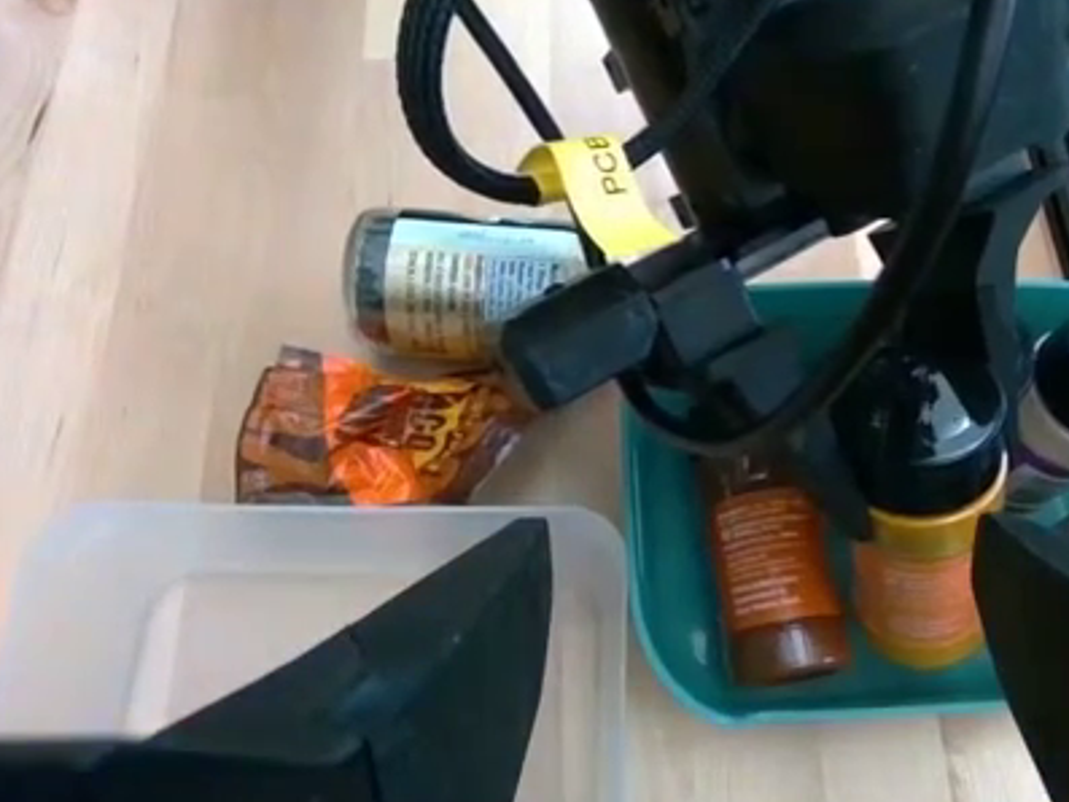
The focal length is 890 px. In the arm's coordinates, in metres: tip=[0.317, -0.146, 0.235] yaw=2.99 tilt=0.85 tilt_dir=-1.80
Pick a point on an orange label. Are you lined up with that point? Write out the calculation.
Orange label: pixel (930, 550)
Spot straight below the gripper: (634, 770)
Gap right in the image ≈ 0.076 m
Gap up in the image ≈ 0.048 m
Image right, in the arm's axes = (cos(yaw), sin(yaw)) = (cos(2.99), sin(2.99)) = (-0.989, 0.151)
Image up, in the arm's axes = (-sin(yaw), cos(yaw)) = (-0.151, -0.989)
Move = gap right · image right + gap up · image up = 0.076 · (-0.989, 0.151) + 0.048 · (-0.151, -0.989) = (-0.082, -0.036) m
Goal = tip + move = (0.317, -0.146) + (-0.082, -0.036) = (0.235, -0.182) m
Distance to move = √((-0.082)² + (-0.036)²) = 0.090 m
Lined up (within 0.02 m)? 0.090 ≥ 0.02, so no
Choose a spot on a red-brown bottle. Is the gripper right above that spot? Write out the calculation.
Red-brown bottle: pixel (774, 579)
Spot straight below the gripper: (634, 770)
Gap right in the image ≈ 0.044 m
Gap up in the image ≈ 0.057 m
Image right, in the arm's axes = (cos(yaw), sin(yaw)) = (cos(2.99), sin(2.99)) = (-0.989, 0.151)
Image up, in the arm's axes = (-sin(yaw), cos(yaw)) = (-0.151, -0.989)
Move = gap right · image right + gap up · image up = 0.044 · (-0.989, 0.151) + 0.057 · (-0.151, -0.989) = (-0.052, -0.050) m
Goal = tip + move = (0.317, -0.146) + (-0.052, -0.050) = (0.265, -0.196) m
Distance to move = √((-0.052)² + (-0.050)²) = 0.072 m
Lined up (within 0.02 m)? 0.072 ≥ 0.02, so no
